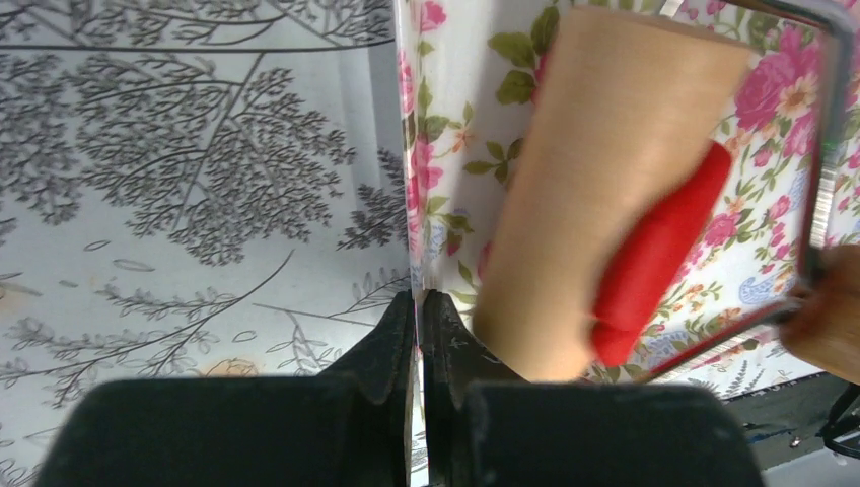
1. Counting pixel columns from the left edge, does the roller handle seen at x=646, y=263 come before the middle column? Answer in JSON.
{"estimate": "no"}
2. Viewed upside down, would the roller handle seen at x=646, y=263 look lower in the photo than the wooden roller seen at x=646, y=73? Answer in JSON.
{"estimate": "no"}
